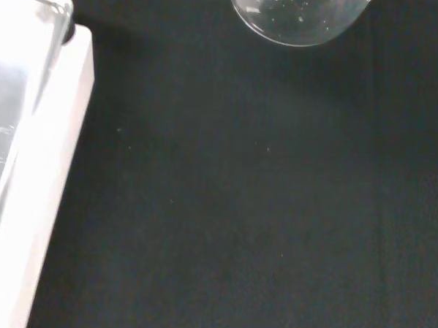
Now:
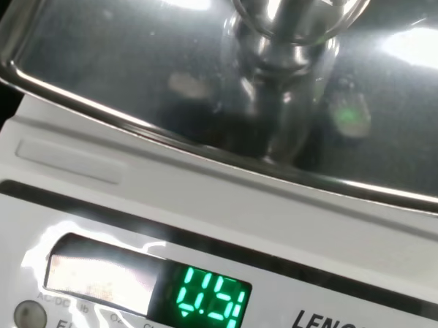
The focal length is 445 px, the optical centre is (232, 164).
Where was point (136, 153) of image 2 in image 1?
out of view
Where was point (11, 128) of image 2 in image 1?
out of view
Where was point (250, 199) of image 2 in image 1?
out of view
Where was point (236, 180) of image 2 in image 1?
out of view
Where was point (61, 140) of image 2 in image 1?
out of view
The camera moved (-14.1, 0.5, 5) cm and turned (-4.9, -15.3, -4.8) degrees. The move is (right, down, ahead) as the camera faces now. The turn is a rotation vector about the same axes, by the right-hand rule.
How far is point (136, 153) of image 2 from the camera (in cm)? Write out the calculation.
In image 1: out of view, so can't triangulate
Depth ≈ 17.2 cm
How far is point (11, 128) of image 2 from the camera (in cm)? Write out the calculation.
In image 1: out of view, so can't triangulate
Depth ≈ 17.0 cm
